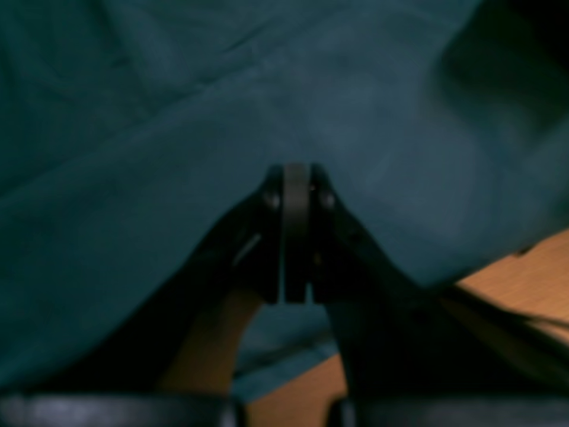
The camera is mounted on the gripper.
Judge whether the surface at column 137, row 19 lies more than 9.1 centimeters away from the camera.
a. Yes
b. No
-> a.
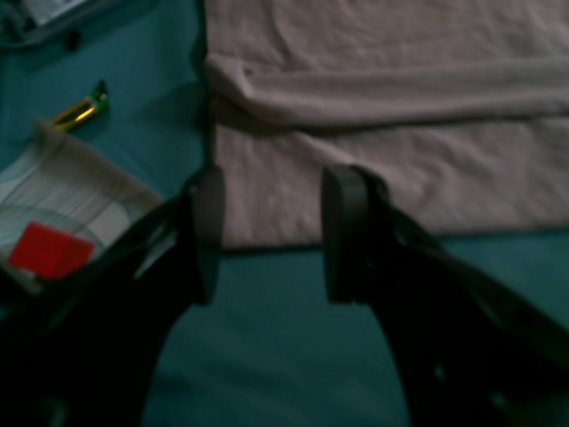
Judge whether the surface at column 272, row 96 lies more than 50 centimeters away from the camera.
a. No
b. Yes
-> a.
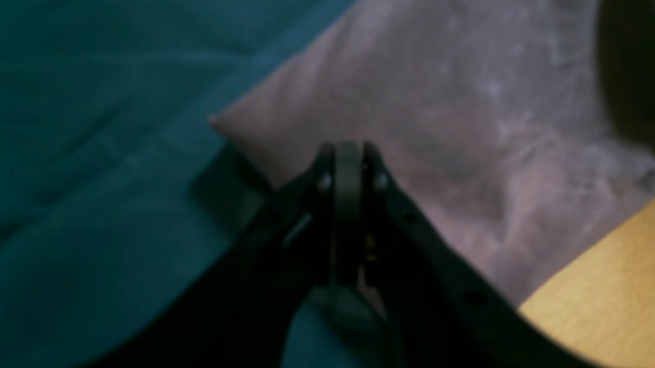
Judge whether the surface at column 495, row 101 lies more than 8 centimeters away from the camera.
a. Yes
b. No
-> a.
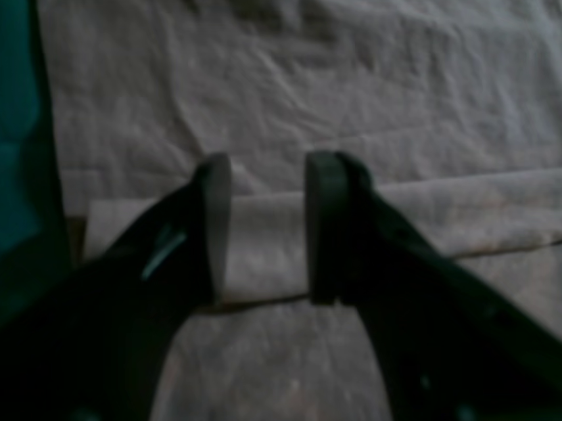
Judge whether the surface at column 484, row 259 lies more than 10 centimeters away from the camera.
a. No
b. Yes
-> b.
